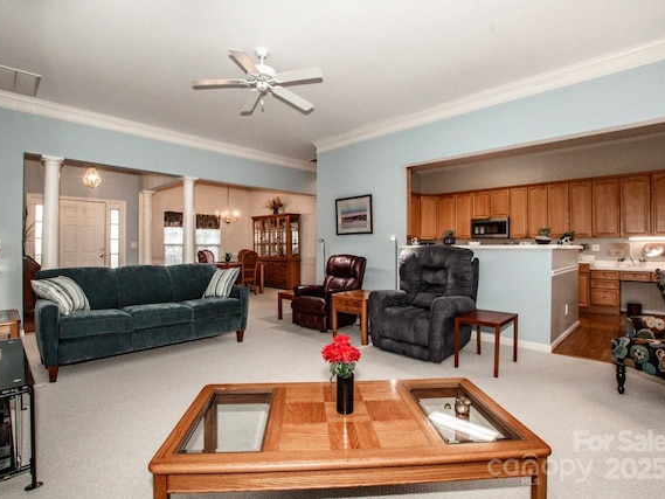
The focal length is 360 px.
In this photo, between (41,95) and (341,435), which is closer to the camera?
(341,435)

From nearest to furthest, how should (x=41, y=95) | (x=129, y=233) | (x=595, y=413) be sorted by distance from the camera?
(x=595, y=413), (x=41, y=95), (x=129, y=233)

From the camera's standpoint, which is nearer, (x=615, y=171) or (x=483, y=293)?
(x=483, y=293)

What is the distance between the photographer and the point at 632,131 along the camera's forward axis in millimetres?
5207

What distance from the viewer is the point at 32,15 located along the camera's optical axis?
255 centimetres

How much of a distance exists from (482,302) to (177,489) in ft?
12.6

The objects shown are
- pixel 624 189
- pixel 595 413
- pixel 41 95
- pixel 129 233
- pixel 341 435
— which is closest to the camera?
pixel 341 435

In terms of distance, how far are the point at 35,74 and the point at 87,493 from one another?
12.6 feet

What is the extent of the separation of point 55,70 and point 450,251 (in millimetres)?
4272

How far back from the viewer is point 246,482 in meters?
1.21

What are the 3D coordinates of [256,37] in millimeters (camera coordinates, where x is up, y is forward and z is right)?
(1711, 2878, -617)

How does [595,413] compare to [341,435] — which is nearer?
[341,435]

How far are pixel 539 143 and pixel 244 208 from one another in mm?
7828

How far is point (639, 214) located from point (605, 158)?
104 cm

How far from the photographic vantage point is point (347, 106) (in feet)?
14.3

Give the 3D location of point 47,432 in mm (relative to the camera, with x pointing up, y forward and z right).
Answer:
(-1081, 2053, -1681)

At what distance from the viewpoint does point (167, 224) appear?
8574 mm

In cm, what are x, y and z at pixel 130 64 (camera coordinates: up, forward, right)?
(171, 326, -188)

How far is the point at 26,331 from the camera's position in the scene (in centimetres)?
435

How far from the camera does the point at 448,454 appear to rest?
1289mm

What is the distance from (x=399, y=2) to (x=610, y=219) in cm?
513

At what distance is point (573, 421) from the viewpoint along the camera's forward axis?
2267 mm

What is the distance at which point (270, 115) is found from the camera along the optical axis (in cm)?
458
